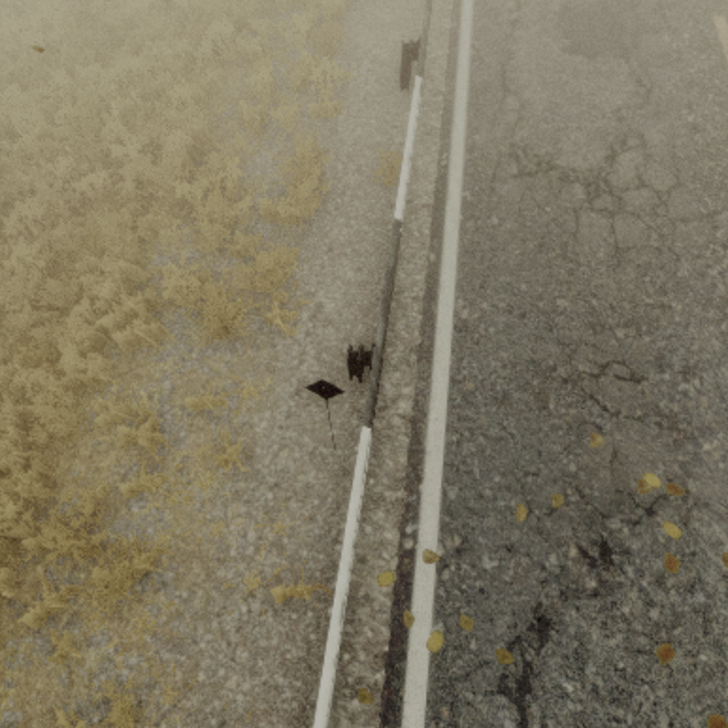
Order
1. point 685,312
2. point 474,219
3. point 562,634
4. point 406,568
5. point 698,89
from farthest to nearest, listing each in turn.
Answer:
1. point 698,89
2. point 474,219
3. point 685,312
4. point 406,568
5. point 562,634

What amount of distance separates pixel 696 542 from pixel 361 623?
2843 mm

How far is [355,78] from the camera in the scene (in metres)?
9.15

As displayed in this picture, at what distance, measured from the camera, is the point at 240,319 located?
20.8 ft

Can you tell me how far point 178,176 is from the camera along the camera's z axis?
7831mm

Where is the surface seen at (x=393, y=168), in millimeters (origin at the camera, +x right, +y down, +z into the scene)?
(370, -2672, 8079)

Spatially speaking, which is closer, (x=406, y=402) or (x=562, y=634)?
(x=562, y=634)

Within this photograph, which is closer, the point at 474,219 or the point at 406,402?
the point at 406,402

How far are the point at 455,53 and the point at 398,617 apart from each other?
8023 millimetres

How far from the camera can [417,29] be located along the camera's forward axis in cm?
976

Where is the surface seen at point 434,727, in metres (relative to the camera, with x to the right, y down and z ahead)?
(0.50, 2.68, 4.78)

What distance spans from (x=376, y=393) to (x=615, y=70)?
6.23m

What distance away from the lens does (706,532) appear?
17.6 ft

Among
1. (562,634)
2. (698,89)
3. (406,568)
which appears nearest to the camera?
(562,634)

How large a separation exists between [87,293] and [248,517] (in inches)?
139

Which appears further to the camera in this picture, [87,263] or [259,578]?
[87,263]

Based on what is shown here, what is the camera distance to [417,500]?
5667mm

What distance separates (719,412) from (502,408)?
1.92 meters

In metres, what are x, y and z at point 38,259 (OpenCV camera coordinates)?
(-4.24, -1.37, 7.44)

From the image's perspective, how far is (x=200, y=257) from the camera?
24.3ft

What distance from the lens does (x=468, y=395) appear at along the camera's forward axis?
6.15m

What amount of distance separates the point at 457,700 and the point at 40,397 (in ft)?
15.4

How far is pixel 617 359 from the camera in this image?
6.23m
